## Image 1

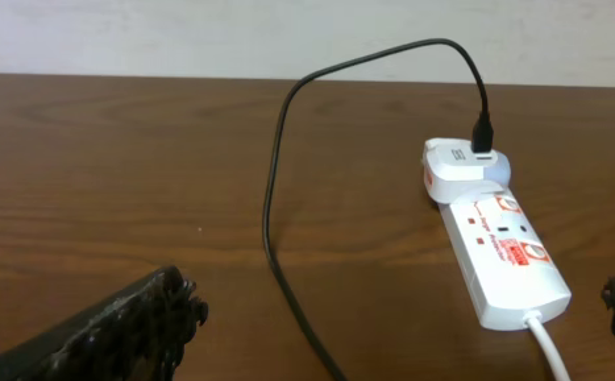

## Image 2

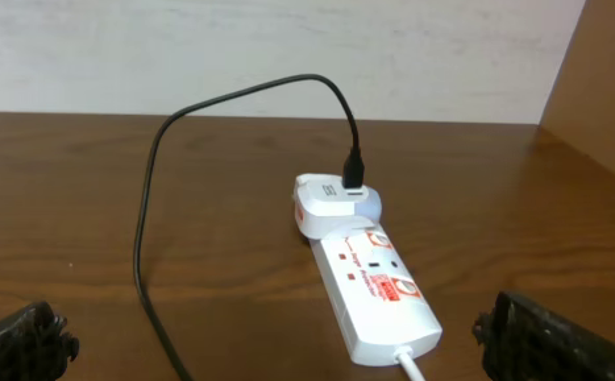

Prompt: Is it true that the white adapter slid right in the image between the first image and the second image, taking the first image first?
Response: no

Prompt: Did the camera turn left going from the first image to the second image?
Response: no

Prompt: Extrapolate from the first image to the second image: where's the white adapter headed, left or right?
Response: left

